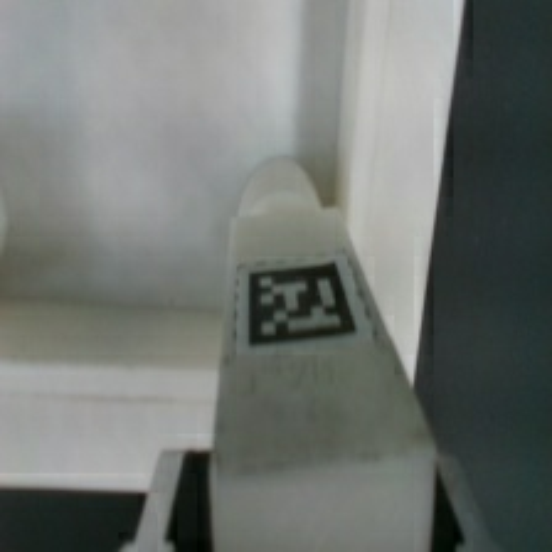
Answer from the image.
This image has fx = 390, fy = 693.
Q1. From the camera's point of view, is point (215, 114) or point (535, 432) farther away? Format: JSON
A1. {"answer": "point (535, 432)"}

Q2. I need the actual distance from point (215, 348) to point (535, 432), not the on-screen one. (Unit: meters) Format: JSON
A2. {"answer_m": 0.144}

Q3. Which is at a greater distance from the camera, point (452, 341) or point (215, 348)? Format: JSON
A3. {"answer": "point (452, 341)"}

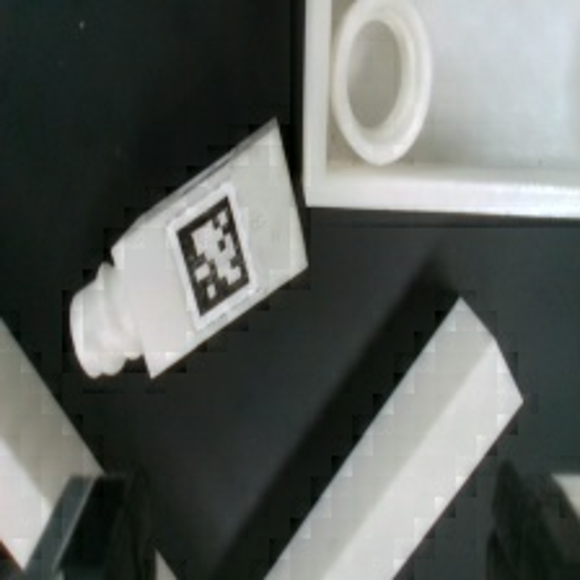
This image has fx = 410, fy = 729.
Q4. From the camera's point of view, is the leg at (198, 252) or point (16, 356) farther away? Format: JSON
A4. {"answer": "point (16, 356)"}

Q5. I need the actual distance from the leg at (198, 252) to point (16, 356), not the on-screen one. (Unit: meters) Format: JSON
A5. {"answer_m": 0.085}

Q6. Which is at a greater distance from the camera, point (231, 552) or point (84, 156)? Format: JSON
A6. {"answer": "point (231, 552)"}

